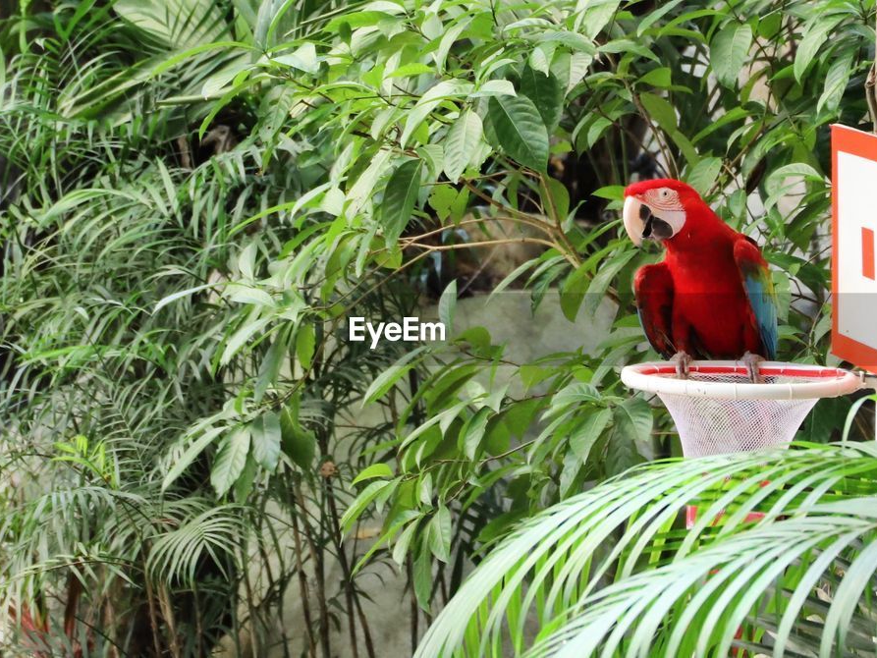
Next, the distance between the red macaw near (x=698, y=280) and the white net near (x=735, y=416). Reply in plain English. Looks like 0.36 meters.
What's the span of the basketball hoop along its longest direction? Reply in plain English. That's around 0.34 meters.
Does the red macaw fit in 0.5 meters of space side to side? yes
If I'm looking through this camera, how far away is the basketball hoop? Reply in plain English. Around 2.52 meters.
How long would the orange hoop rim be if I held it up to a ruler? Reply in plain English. around 0.34 meters
